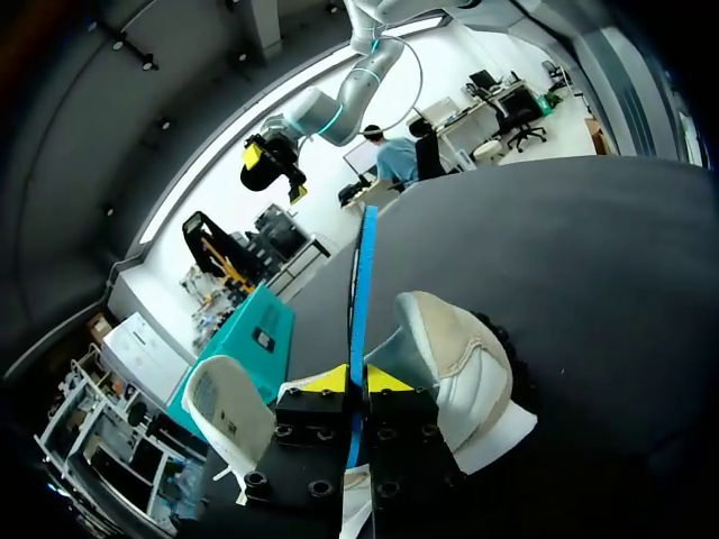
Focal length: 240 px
Are the camera and the point at (427, 134) more than 3m apart? -> no
Do you think the point at (231, 303) or the point at (257, 305) is closer to the camera? -> the point at (257, 305)
Estimate the distance from the camera to the point at (392, 207). -> 0.88m
what depth is the point at (210, 164) at -> 2.58m
Please report the distance between the lens and the point at (303, 160). -> 2.81m
How much distance separates the camera from the point at (478, 130)? -> 3.11m
